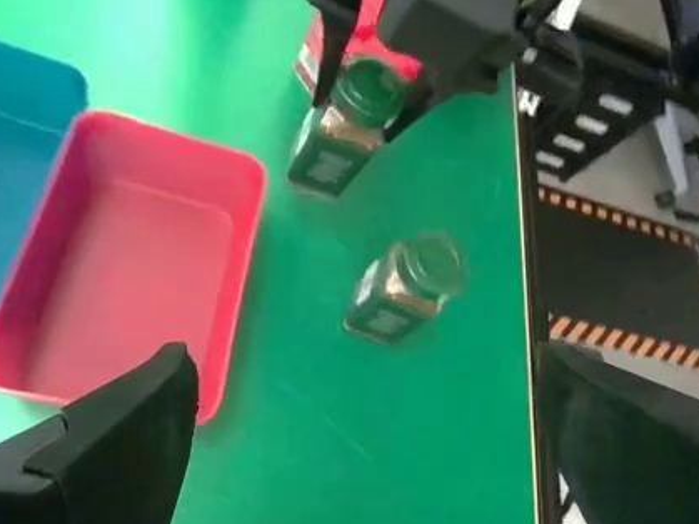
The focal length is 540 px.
Of pixel x=683, y=226 and pixel x=90, y=311, the camera is farther from pixel x=683, y=226.
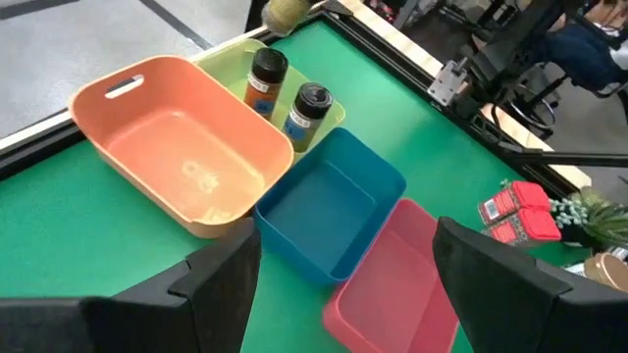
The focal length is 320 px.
Of pixel x=313, y=126 and pixel x=556, y=111, the camera is farther from pixel x=556, y=111.
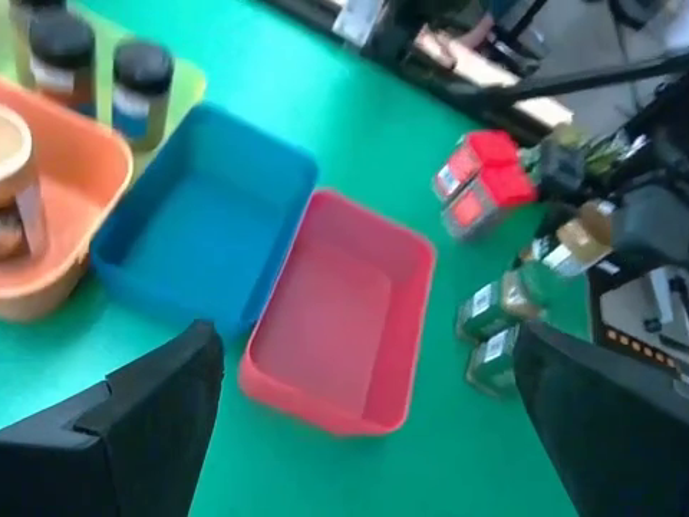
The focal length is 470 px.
Of pixel x=50, y=387 and pixel x=665, y=132, the camera is farther from pixel x=665, y=132.
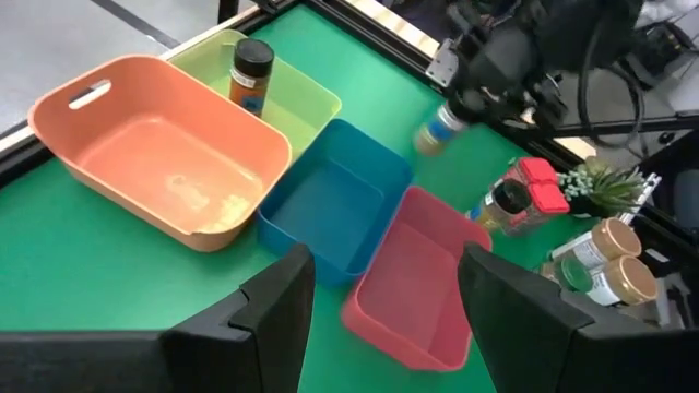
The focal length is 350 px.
Of pixel x=137, y=288 and pixel x=294, y=84, the camera is farther from pixel x=294, y=84.
